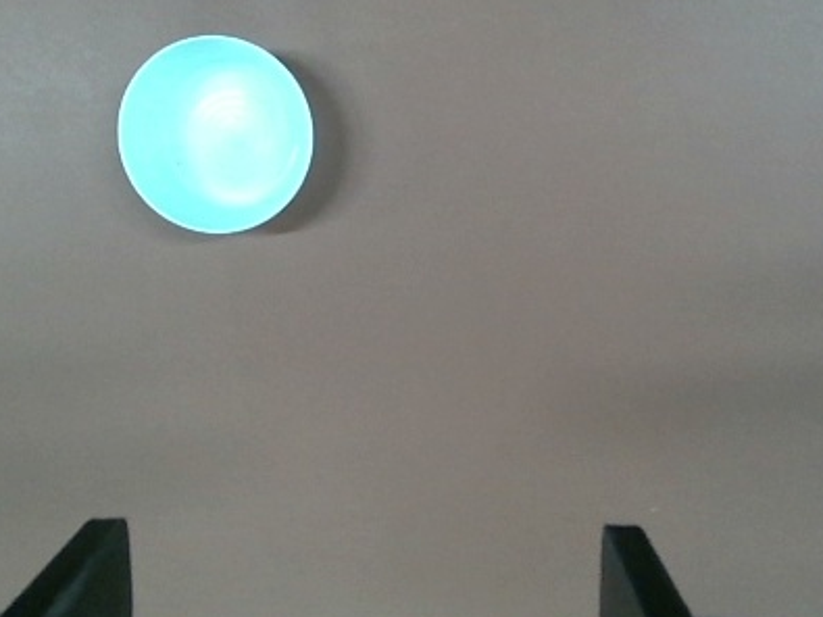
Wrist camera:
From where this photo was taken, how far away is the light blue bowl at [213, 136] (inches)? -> 20.6 inches
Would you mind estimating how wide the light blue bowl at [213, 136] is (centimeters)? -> 12.1 centimeters
